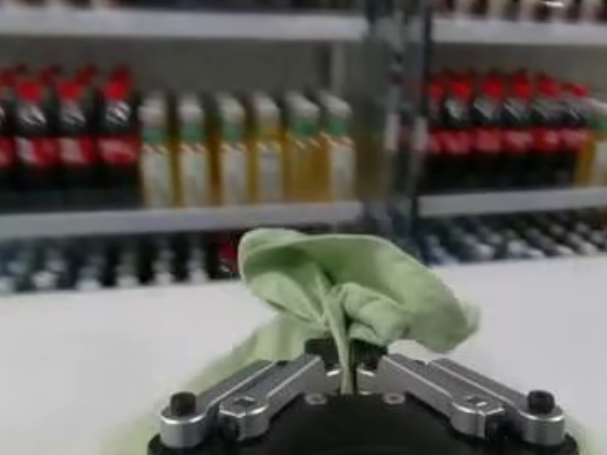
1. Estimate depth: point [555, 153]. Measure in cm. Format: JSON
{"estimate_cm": 118.1}
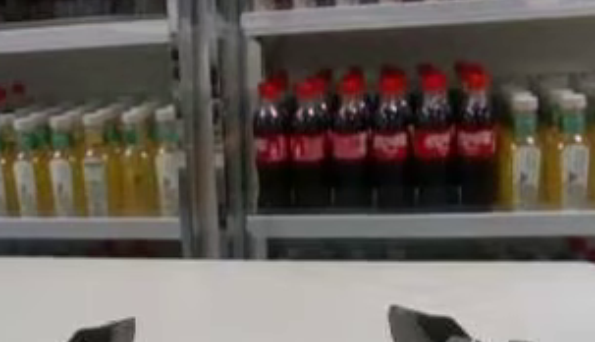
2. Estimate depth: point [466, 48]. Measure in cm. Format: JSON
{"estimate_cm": 141.2}
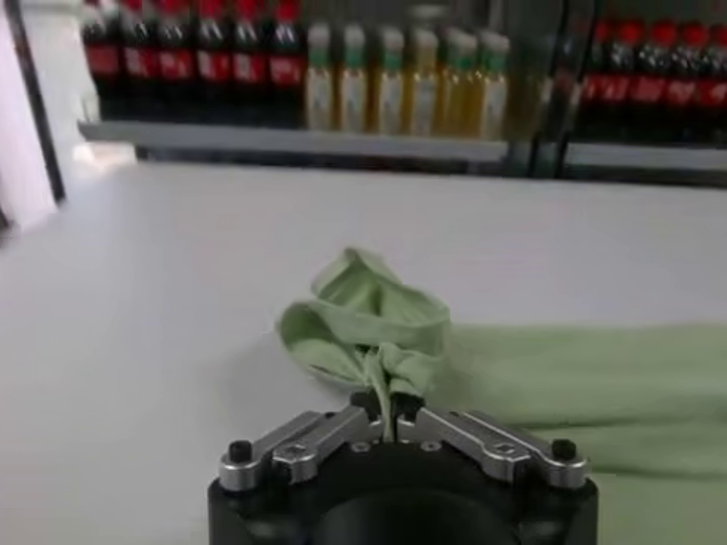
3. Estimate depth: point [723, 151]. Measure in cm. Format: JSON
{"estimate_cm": 107.0}
